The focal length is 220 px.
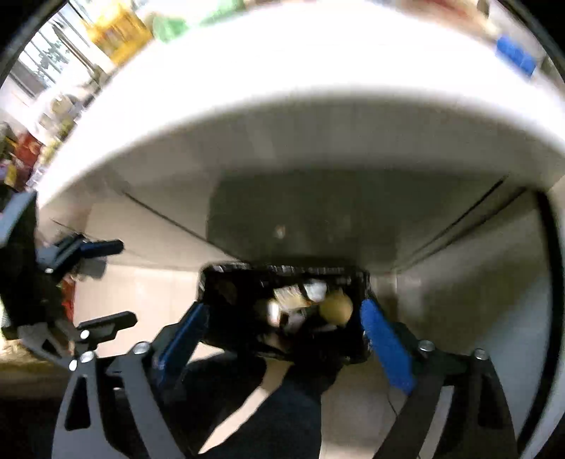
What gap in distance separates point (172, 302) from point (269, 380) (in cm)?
48.7

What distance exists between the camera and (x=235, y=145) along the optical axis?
0.359 feet

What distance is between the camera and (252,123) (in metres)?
0.09

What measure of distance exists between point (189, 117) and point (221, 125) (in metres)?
0.02

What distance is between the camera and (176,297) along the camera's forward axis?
2.579 feet

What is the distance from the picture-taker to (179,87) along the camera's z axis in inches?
3.48

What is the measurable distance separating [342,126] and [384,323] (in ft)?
0.30

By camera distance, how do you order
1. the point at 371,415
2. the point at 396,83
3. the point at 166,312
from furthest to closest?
1. the point at 166,312
2. the point at 371,415
3. the point at 396,83

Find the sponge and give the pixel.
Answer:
(335, 307)

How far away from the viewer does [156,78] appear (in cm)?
11.0

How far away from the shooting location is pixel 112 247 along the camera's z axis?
18.7 cm

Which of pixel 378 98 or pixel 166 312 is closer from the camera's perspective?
pixel 378 98

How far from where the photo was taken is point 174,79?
96mm

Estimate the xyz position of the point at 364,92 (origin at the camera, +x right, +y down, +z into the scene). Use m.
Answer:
(0.031, -0.060, 0.065)

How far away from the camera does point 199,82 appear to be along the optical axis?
3.27 inches

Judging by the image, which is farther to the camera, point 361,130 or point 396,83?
point 361,130

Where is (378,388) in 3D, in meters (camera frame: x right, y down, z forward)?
(0.316, 0.482, 0.565)

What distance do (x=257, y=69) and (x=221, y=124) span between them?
3.3 centimetres
